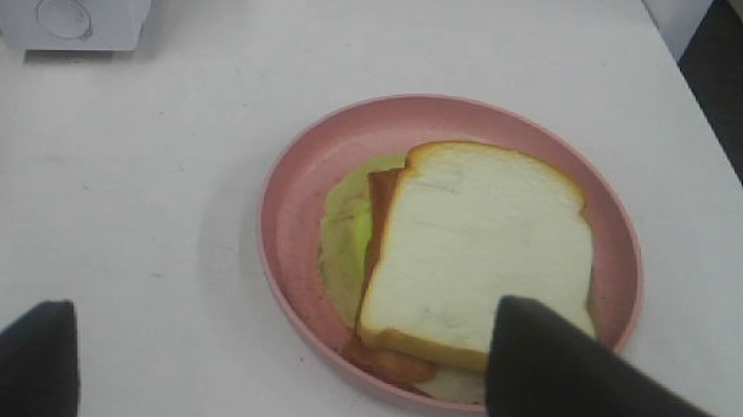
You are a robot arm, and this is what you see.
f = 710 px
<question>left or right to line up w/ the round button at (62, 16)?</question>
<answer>left</answer>
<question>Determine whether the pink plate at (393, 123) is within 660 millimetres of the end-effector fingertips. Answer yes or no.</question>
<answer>yes</answer>
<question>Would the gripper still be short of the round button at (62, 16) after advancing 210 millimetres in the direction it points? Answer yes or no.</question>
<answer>yes</answer>
